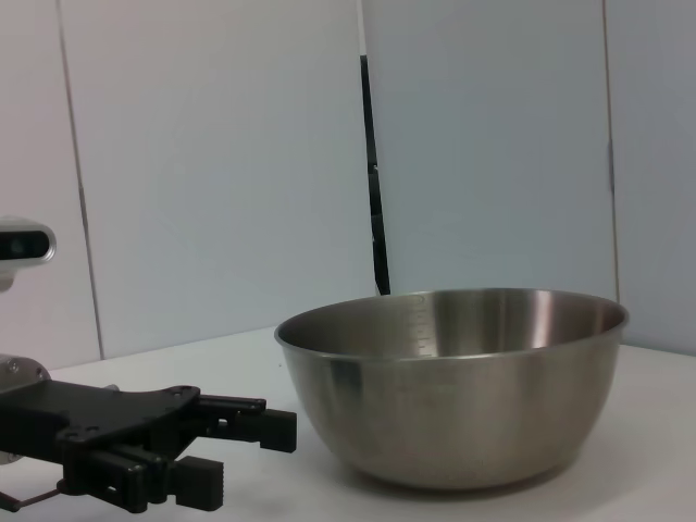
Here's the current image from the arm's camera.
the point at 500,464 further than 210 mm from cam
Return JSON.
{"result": true}

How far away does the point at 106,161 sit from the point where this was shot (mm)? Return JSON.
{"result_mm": 801}

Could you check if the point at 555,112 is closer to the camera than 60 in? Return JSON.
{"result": true}

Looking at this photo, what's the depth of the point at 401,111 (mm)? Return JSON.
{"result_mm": 929}

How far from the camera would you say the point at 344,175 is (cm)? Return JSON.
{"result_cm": 98.0}

